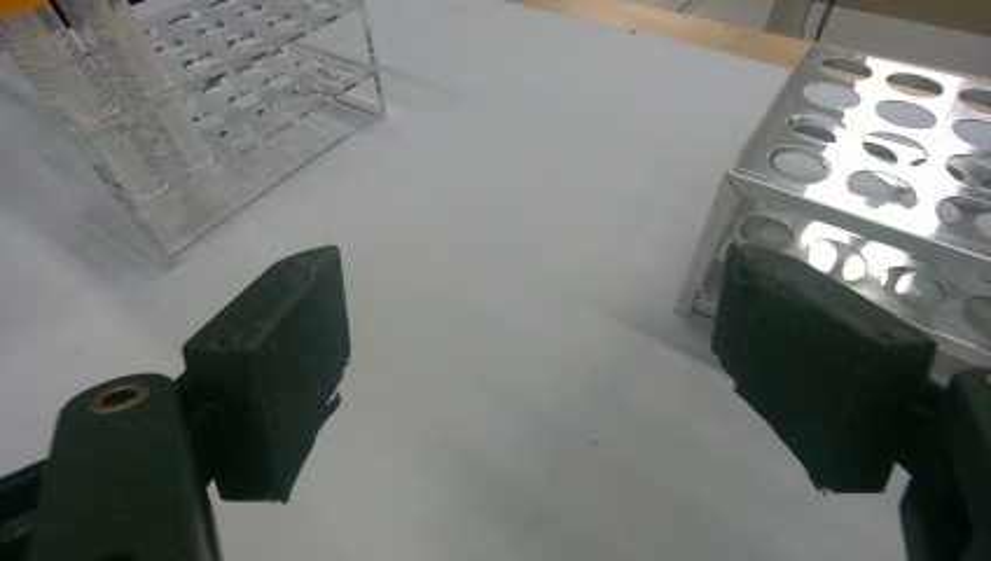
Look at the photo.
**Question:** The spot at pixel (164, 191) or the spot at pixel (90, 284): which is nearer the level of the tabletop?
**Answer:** the spot at pixel (90, 284)

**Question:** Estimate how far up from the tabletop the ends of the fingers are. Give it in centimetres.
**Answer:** 8.3 cm

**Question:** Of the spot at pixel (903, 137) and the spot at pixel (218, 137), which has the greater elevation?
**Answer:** the spot at pixel (903, 137)

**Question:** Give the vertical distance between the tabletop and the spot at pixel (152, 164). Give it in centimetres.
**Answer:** 4.4 cm

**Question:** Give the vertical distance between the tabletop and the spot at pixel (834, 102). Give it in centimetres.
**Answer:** 7.4 cm

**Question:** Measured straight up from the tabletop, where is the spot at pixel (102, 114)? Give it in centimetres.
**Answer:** 6.9 cm

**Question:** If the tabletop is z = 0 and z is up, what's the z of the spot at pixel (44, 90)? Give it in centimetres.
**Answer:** 8.0 cm

